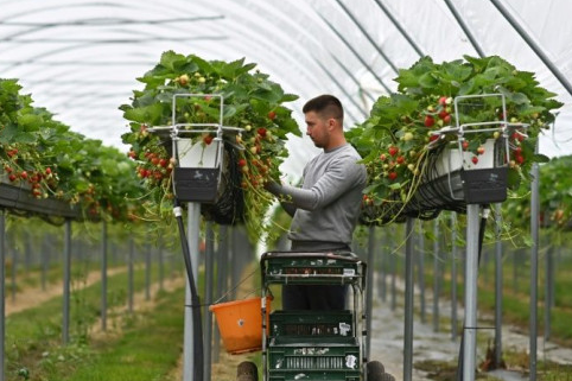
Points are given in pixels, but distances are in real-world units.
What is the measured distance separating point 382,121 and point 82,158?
5.87 meters

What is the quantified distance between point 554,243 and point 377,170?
855cm

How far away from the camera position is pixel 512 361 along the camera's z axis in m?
13.8

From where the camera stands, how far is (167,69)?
21.0ft

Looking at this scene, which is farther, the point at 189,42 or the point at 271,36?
the point at 189,42

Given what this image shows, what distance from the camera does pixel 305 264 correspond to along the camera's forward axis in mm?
6689

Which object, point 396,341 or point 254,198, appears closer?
point 254,198

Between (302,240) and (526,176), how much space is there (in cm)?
153

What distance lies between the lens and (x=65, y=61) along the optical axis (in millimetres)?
22316

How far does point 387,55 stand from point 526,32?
384 centimetres

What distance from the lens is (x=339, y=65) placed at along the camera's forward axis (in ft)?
50.5

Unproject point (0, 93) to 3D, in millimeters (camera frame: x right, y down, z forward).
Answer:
(-1919, -655, 7186)

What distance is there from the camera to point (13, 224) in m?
13.2

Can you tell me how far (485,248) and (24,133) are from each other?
15.4 meters

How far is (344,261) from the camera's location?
263 inches

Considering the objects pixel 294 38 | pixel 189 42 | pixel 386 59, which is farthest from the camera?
pixel 189 42

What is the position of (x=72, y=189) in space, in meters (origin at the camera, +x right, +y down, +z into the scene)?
(-2.15, -0.01, 10.83)

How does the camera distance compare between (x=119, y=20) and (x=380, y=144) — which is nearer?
(x=380, y=144)

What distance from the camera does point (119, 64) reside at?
23.3 m

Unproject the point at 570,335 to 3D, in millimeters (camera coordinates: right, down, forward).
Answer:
(4481, 2286, 17241)

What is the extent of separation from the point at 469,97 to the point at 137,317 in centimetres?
1442

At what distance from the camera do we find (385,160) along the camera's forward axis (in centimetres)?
712

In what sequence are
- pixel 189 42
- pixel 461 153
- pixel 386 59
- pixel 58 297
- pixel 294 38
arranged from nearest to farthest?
pixel 461 153, pixel 386 59, pixel 294 38, pixel 189 42, pixel 58 297
